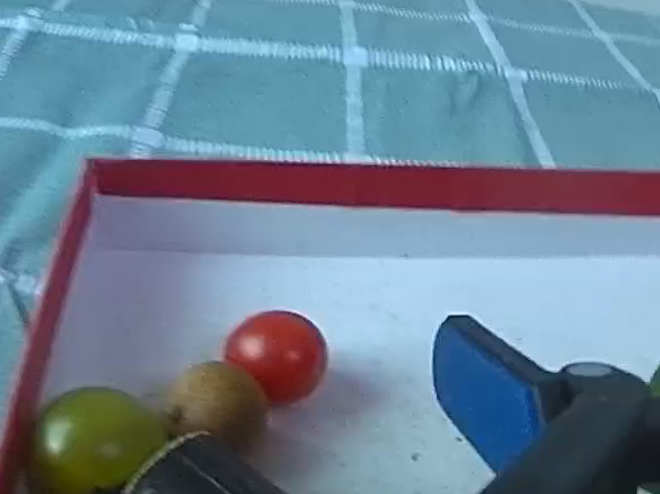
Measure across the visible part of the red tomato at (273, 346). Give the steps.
True span: about 2.6 cm
Endpoints: (245, 319), (315, 385)
Apparent span = sqrt((315 - 245)^2 + (385 - 319)^2) = 96 px
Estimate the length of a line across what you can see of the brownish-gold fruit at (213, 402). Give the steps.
True span: about 2.5 cm
Endpoints: (168, 391), (266, 415)
Apparent span = sqrt((266 - 168)^2 + (415 - 391)^2) = 101 px
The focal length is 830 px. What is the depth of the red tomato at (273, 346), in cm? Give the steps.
Distance from the camera = focal length * true span / apparent span = 830 * 2.6 / 96 = 22.5 cm
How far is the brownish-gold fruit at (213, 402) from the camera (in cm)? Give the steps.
Distance from the camera = focal length * true span / apparent span = 830 * 2.5 / 101 = 20.5 cm
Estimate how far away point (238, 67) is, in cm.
42.4
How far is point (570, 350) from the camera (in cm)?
23.6
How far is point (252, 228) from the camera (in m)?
0.28
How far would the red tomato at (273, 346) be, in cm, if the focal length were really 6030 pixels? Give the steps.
Distance from the camera = focal length * true span / apparent span = 6030 * 2.6 / 96 = 163.3 cm
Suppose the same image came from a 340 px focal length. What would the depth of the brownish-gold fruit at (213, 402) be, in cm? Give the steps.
Distance from the camera = focal length * true span / apparent span = 340 * 2.5 / 101 = 8.4 cm
